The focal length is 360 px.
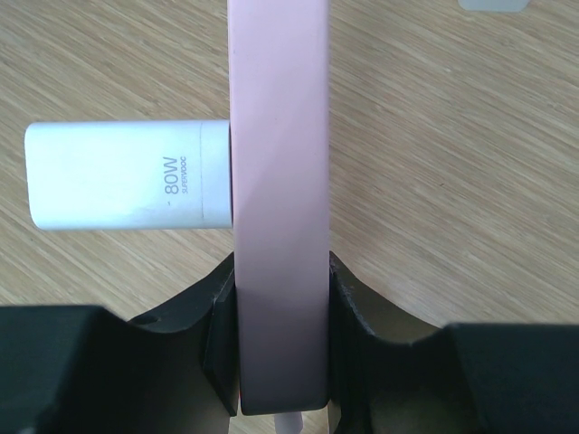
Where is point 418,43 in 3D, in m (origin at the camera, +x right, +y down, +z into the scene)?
(0.097, -0.131, 0.267)

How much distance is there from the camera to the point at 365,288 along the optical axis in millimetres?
99

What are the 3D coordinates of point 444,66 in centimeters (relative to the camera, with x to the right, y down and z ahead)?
(11.5, -11.2, 26.3)

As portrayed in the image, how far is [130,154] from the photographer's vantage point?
98 mm

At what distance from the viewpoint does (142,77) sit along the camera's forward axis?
300 millimetres

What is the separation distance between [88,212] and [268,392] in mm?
72

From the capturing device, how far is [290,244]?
0.327 feet

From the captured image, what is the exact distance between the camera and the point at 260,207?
0.099 meters

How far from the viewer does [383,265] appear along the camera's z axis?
0.263 metres

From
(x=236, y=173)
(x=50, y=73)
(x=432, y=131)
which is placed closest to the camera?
(x=236, y=173)

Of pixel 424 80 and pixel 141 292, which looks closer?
pixel 424 80

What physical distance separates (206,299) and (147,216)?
31mm

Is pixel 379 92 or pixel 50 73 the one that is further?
pixel 50 73

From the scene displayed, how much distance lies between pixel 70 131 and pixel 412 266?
230 millimetres

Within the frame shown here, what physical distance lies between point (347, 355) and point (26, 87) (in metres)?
0.377

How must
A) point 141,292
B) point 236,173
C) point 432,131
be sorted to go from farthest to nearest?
point 141,292 > point 432,131 > point 236,173

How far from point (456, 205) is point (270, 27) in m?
0.207

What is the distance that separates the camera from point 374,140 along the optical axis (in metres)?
0.268

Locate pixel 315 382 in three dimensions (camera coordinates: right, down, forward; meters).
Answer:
(0.007, 0.048, 0.101)

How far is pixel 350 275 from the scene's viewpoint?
10.9 centimetres

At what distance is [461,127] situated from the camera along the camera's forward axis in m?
0.259

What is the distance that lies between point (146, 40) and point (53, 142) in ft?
0.826
